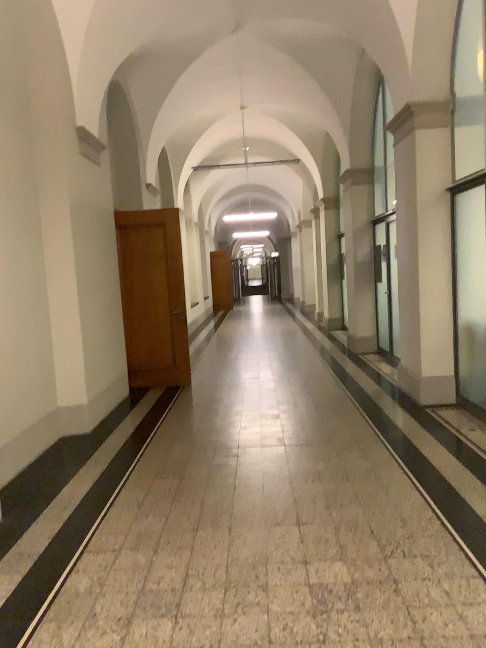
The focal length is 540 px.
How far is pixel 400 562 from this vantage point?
271 centimetres

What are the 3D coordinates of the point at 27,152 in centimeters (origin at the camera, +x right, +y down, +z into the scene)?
(-192, -151, 479)

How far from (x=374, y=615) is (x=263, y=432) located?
259cm

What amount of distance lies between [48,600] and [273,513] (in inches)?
53.3

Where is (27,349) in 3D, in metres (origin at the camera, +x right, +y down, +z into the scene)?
(-1.84, 0.23, 4.59)

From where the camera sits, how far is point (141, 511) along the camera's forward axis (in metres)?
3.43

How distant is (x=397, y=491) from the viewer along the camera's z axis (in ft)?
11.6

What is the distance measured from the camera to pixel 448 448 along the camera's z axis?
4.18m

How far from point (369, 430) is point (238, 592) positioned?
8.47 ft

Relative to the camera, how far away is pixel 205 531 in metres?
3.13

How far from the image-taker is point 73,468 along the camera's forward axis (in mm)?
4230

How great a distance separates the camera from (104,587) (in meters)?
2.62

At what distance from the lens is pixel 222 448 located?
453cm

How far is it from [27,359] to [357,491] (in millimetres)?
2884

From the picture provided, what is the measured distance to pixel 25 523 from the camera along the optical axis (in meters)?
3.35

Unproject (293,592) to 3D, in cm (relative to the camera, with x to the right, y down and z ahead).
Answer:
(23, 125, 249)
